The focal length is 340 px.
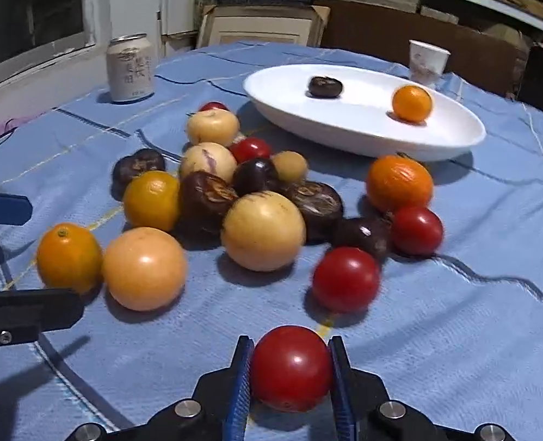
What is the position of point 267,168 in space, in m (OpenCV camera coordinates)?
(-0.003, -0.032, 0.209)

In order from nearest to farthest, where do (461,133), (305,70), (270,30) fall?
(461,133), (305,70), (270,30)

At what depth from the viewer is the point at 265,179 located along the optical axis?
20.6cm

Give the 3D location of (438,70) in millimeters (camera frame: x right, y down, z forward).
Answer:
(288, -276, 501)

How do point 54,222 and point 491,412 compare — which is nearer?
point 491,412

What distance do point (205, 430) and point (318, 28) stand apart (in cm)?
152.8

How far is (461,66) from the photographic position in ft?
3.634

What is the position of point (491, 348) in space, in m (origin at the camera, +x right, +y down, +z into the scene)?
(0.108, 0.060, 0.130)

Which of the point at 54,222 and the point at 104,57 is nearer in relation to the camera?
the point at 54,222

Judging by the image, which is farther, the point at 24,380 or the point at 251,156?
the point at 251,156

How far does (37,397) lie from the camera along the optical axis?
0.102 meters

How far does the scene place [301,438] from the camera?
100 millimetres

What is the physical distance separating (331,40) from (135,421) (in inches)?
60.34

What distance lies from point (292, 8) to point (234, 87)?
3.874 ft

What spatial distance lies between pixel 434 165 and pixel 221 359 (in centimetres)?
25.5

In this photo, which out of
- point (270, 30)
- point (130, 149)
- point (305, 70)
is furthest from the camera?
point (270, 30)

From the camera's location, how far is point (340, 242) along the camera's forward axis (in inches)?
6.63

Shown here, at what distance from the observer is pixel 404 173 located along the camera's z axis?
19.5cm

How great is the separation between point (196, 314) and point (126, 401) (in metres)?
0.053

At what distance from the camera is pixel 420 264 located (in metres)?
0.178

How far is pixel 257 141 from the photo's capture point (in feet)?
0.783

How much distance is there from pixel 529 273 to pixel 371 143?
0.146 metres

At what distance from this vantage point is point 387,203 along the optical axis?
0.198m
